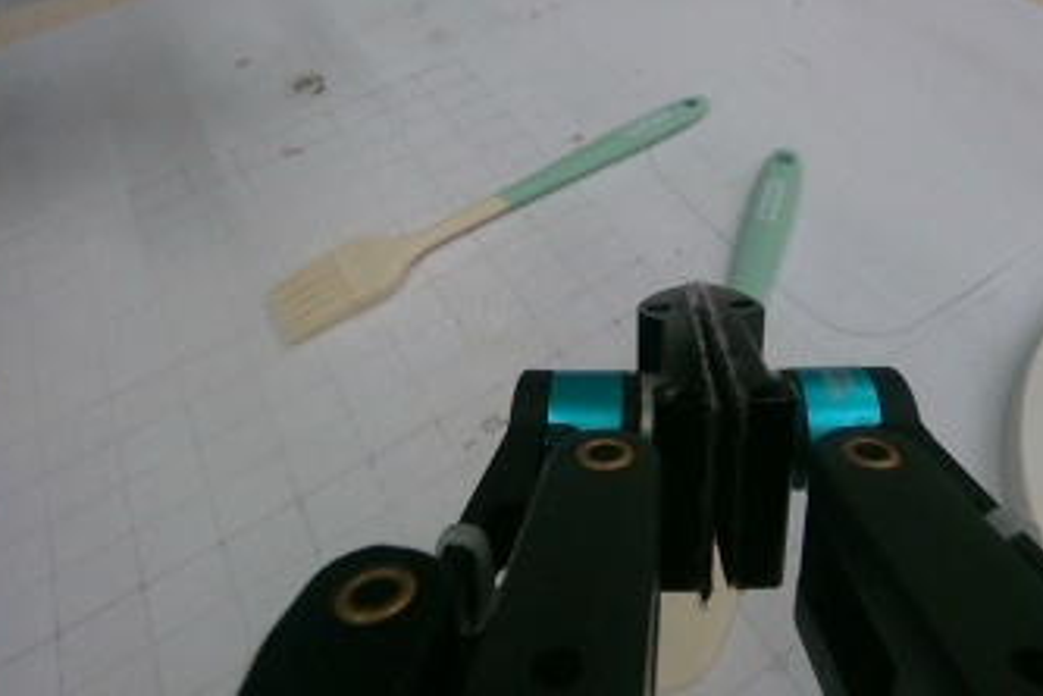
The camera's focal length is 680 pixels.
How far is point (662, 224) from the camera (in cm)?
27.3
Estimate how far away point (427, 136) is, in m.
0.321
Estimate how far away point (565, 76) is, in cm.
34.1
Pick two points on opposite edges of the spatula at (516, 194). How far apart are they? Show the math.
Real size ≈ 20.2 cm
Endpoints: (273, 316), (704, 101)
Size in pixels = √((704 − 273)² + (316 − 101)²) = 482 px
